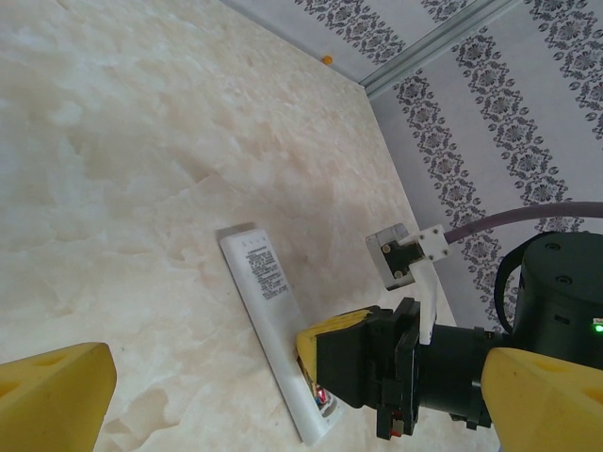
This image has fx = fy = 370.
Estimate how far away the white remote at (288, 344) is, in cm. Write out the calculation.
Physical size: about 17.5 cm
Edge pixels: (241, 233), (326, 433)
Apparent size = sqrt((326 - 241)^2 + (433 - 233)^2) = 217 px
Distance from the camera = focal length * physical size / apparent size = 370 * 17.5 / 217 = 29.8 cm
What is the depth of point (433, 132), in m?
0.758
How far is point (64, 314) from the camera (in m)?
0.206
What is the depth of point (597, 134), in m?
0.598
